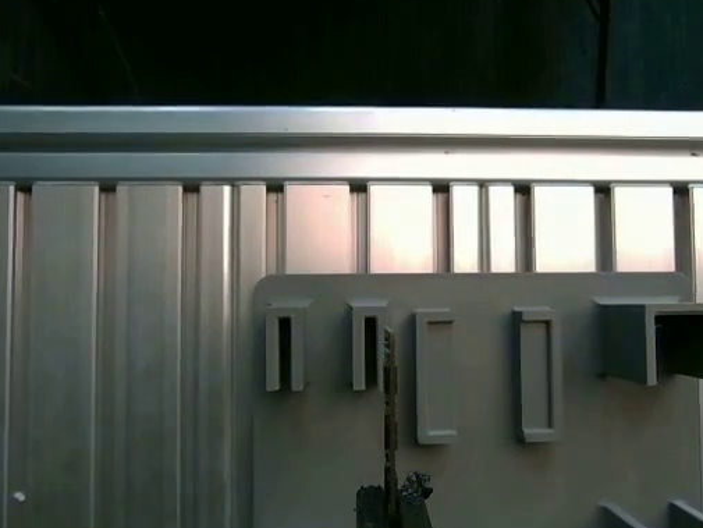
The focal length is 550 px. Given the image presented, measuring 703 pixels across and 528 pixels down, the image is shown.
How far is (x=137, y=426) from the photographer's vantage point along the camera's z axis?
25.2 centimetres

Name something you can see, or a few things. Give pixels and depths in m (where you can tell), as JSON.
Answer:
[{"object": "grey holder plate", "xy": [496, 492], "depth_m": 0.250}, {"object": "ram", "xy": [389, 394]}]

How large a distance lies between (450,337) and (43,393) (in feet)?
0.618

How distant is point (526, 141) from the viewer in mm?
269

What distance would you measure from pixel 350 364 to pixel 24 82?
1.153 metres

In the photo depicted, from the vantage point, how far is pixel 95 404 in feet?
0.828

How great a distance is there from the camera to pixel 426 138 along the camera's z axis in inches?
10.48

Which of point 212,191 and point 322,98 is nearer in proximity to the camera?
point 212,191

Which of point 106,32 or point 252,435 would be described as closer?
point 252,435

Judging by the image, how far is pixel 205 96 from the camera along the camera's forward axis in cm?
111.6

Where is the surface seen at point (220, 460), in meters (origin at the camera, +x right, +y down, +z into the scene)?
(-0.060, 0.091, 0.252)

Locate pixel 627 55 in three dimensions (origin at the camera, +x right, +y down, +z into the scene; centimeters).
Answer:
(57.9, -43.9, 115.8)

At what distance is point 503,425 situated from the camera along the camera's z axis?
25.1 cm

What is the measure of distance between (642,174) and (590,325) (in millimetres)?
80

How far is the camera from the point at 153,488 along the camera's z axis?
0.251 metres

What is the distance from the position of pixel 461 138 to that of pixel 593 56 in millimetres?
1061

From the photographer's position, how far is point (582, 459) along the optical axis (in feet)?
0.827

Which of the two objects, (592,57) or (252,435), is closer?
(252,435)
